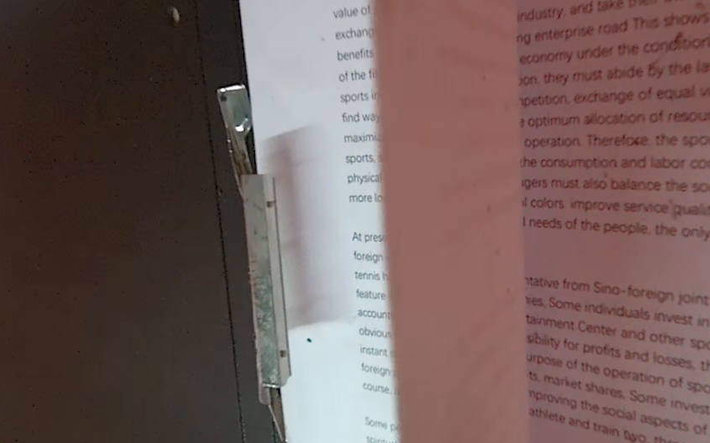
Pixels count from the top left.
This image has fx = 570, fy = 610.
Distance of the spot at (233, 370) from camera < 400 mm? yes
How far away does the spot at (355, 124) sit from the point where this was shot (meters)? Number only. 0.19
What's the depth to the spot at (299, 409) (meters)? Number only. 0.23
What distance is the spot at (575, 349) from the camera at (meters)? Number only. 0.16
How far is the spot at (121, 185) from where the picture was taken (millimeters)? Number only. 287
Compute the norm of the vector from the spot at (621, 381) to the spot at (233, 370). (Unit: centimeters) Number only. 16
